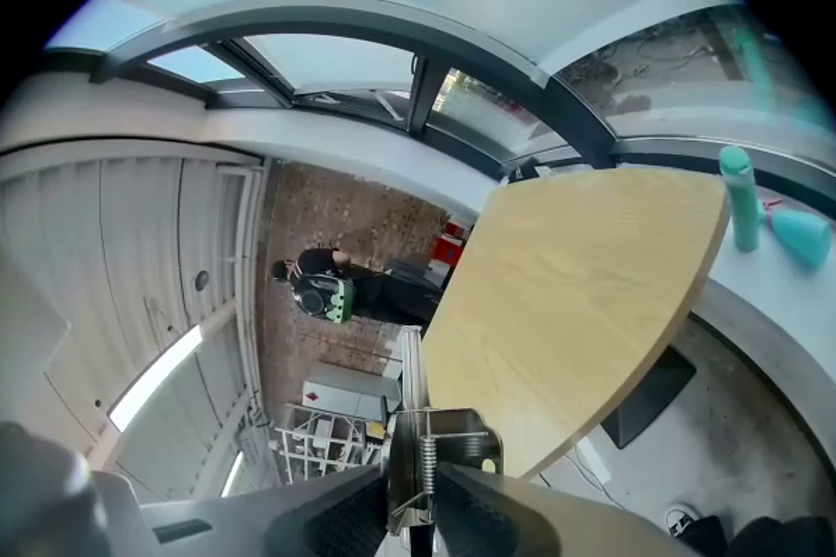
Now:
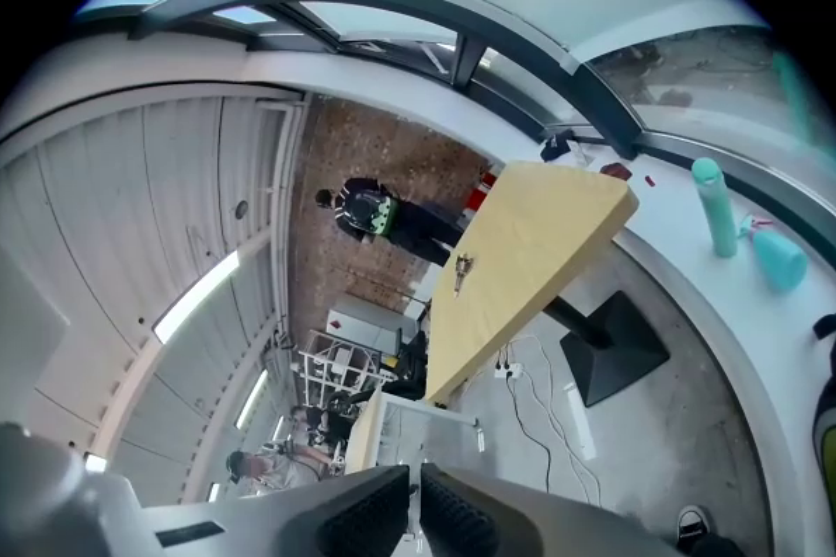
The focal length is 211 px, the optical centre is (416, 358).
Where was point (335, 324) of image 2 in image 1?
[312, 396]
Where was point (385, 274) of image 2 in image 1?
[358, 337]
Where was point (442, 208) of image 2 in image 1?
[407, 264]
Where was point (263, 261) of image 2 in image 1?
[229, 335]
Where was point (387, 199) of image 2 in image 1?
[354, 260]
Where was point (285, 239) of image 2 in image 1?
[251, 310]
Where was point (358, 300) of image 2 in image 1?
[333, 368]
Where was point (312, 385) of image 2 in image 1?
[293, 462]
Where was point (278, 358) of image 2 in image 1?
[254, 437]
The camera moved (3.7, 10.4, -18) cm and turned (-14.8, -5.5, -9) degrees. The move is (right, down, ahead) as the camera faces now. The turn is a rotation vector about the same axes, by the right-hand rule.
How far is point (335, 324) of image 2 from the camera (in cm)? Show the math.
Same point in image 1: (312, 396)
Lens distortion: small
Corrected for the turn = (312, 396) rotated by (14.8, 5.5, 9) degrees = (336, 326)
Parallax in y = 326 - 324 = 2 px, too small to triangulate
Depth ≈ 338.3 cm
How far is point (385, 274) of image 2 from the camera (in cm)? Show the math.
Same point in image 1: (358, 337)
Lens distortion: small
Corrected for the turn = (358, 337) rotated by (14.8, 5.5, 9) degrees = (385, 273)
Parallax in y = 273 - 274 = -1 px, too small to triangulate
Depth ≈ 323.0 cm
